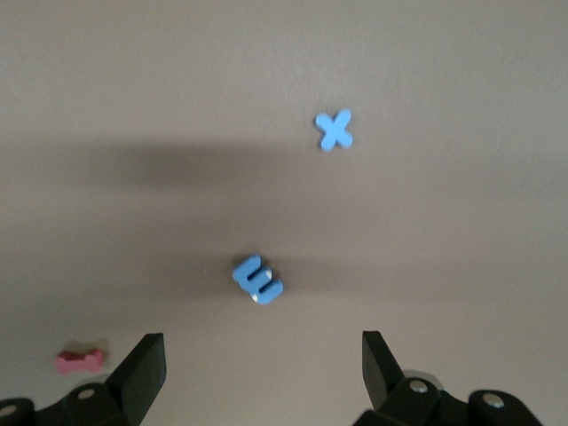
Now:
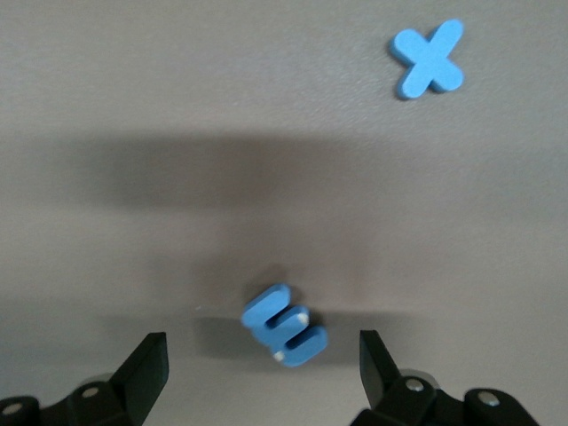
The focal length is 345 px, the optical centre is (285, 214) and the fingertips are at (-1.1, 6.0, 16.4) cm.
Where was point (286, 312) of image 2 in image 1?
[259, 271]
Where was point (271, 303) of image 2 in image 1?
[249, 265]
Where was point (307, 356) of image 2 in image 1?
[271, 296]
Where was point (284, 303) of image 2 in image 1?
[257, 265]
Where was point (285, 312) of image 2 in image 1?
[258, 271]
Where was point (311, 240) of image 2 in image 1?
[273, 227]
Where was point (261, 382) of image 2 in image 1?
[244, 315]
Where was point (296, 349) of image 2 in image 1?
[265, 293]
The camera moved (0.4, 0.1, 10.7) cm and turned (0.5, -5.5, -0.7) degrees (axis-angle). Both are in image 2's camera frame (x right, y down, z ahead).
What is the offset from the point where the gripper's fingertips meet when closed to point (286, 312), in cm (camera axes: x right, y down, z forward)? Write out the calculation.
Match in image 1: (259, 271)
Lens distortion: small
Without the rotation = (259, 271) rotated by (-0.5, 5.5, 0.7) degrees = (291, 274)
Parallax in y = 274 - 312 = -38 px
Pixels from centre = 274 - 214 = 60 px
Depth = (focal length * move down - pixels from centre * move ahead) / parallax = (345 * 0.1 - 60 * 10.7) / (-38) = (34.5 - 642) / (-38) = -607.5 / (-38) = 16.0 cm
Right of the camera = (x - centre x) * depth / focal length = (286 - 285) * 16.0 / 345 = 0.0 cm
Down from the camera = (y - centre y) * depth / focal length = (312 - 214) * 16.0 / 345 = 4.5 cm
From the fingertips = (right, down, depth) - fingertips = (0.0, 4.5, 16.0) - (-1.1, 6.0, 16.4) = (1.1, -1.5, -0.4) cm
Between the fingers? maybe
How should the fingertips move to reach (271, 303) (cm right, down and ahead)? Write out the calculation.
Match in image 1: (249, 265)
Lens distortion: small
Without the rotation = (249, 265) rotated by (-0.5, 5.5, 0.7) degrees = (282, 268)
Parallax in y = 268 - 303 = -35 px
Pixels from centre = 268 - 214 = 54 px
Depth = (focal length * move down - pixels from centre * move ahead) / parallax = (345 * 0.1 - 54 * 10.7) / (-35) = (34.5 - 577.8) / (-35) = -543.3 / (-35) = 15.5 cm
Right of the camera = (x - centre x) * depth / focal length = (271 - 285) * 15.5 / 345 = -0.6 cm
Down from the camera = (y - centre y) * depth / focal length = (303 - 214) * 15.5 / 345 = 4.0 cm
From the fingertips = (right, down, depth) - fingertips = (-0.6, 4.0, 15.5) - (-1.1, 6.0, 16.4) = (0.5, -2.0, -0.9) cm
Between the fingers? no
